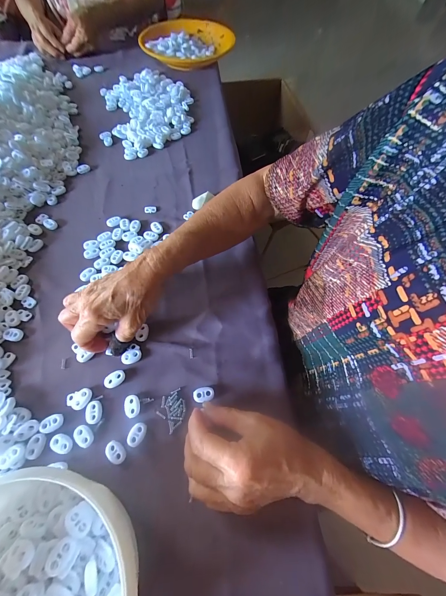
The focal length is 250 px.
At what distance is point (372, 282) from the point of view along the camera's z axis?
0.205 metres

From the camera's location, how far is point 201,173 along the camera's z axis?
0.463 meters

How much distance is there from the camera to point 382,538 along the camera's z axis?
8.87 inches

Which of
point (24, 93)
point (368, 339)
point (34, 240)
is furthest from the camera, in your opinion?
point (24, 93)

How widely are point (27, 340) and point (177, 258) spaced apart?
0.702 feet

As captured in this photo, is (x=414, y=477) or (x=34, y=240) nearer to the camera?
(x=414, y=477)

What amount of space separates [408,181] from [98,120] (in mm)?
589

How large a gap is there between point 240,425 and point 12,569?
19.5 centimetres

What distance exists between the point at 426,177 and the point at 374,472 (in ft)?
0.805

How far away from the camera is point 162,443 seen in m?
0.258

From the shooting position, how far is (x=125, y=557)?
0.176m

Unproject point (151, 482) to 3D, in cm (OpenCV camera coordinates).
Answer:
(-6.9, 17.8, 24.3)

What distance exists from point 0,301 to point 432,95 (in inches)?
18.50

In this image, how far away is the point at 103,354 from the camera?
29.7 cm

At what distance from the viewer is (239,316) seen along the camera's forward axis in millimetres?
325

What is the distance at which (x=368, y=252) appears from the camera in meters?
0.224

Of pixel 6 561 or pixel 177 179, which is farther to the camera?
pixel 177 179

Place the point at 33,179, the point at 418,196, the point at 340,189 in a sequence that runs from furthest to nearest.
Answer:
the point at 33,179
the point at 340,189
the point at 418,196

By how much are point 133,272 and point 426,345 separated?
249mm

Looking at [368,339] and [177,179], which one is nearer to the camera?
[368,339]

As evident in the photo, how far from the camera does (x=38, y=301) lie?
32.6cm

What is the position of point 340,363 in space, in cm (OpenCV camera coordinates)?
(12.1, 6.8, 25.7)

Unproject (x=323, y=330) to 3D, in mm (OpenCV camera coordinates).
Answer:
(106, 34, 261)
